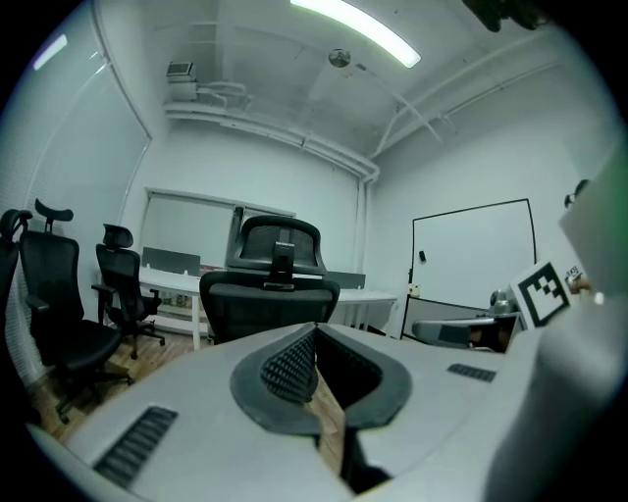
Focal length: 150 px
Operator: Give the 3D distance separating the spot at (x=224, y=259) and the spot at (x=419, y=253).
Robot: 2.49 m.
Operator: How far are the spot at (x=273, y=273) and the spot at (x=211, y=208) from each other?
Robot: 2.05 m.
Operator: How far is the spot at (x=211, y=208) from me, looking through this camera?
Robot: 1.82 m.
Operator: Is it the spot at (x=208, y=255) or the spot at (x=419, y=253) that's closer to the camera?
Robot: The spot at (x=419, y=253).
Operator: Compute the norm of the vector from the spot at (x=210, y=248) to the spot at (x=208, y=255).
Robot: 0.10 m.
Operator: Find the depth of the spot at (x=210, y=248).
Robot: 1.80 m.
